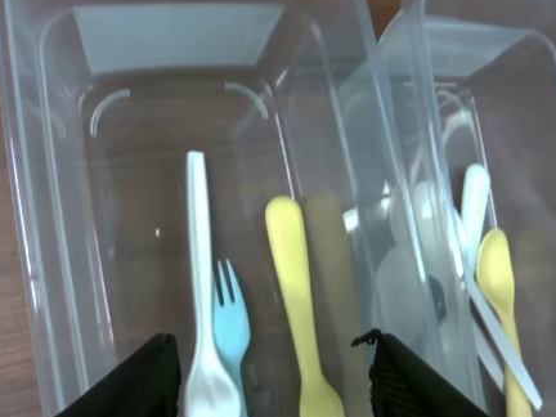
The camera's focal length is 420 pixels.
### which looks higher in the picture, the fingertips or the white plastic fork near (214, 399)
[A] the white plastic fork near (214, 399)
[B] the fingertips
[B] the fingertips

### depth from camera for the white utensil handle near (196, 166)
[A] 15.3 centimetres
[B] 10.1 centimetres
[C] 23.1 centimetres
[C] 23.1 centimetres

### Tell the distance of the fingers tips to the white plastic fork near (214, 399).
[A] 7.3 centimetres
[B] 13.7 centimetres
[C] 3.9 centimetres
[B] 13.7 centimetres

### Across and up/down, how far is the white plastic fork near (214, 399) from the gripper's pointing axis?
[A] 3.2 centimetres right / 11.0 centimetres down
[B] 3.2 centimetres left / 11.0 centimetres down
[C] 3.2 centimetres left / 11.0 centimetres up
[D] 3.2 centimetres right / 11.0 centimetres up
[B] 3.2 centimetres left / 11.0 centimetres down

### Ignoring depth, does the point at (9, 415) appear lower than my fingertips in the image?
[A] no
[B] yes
[B] yes

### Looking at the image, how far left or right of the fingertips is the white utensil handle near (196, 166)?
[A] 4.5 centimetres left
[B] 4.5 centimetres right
[A] 4.5 centimetres left

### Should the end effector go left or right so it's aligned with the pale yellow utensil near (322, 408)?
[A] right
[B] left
[A] right

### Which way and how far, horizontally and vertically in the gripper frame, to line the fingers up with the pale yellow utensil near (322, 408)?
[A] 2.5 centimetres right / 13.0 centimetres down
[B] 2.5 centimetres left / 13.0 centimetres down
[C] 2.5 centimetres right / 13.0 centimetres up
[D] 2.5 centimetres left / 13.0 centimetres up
[A] 2.5 centimetres right / 13.0 centimetres down

